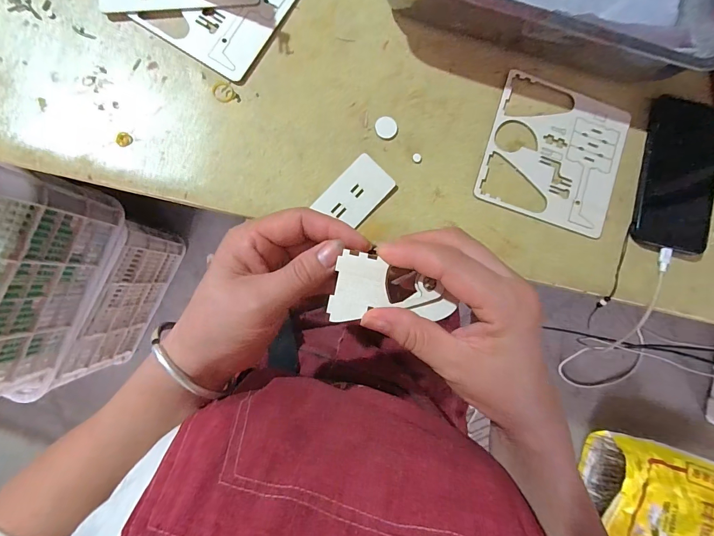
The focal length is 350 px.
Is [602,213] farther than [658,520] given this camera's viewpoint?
No

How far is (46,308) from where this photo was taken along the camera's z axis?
24.63 inches

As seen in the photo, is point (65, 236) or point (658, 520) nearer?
point (65, 236)

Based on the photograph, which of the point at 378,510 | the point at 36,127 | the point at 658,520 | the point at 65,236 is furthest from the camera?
the point at 658,520

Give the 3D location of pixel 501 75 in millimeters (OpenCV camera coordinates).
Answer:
(152, -202, 365)

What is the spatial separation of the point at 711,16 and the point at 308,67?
39.3 centimetres

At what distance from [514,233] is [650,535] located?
1.261 metres

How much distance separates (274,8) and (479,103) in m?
0.227

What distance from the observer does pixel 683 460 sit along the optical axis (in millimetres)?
1055

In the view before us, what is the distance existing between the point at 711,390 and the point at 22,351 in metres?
1.838

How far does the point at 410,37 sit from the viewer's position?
1.178 ft

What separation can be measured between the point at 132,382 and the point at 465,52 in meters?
0.421

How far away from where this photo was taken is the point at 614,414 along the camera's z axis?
45.77 inches

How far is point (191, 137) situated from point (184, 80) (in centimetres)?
5.7

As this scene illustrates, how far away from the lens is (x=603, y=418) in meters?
1.154

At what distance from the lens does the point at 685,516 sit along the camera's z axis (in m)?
1.035

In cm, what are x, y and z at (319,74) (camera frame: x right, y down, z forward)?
(-3.8, -19.4, 34.9)

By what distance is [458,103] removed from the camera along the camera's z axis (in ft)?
1.181

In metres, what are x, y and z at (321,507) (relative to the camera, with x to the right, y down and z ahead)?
(-0.019, 0.130, 0.189)

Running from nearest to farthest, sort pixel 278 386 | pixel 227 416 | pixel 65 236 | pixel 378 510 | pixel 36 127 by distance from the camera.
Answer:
pixel 378 510
pixel 227 416
pixel 278 386
pixel 36 127
pixel 65 236

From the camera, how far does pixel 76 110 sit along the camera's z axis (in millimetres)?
322

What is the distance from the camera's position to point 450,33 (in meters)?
0.359

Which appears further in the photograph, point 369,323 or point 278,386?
point 278,386
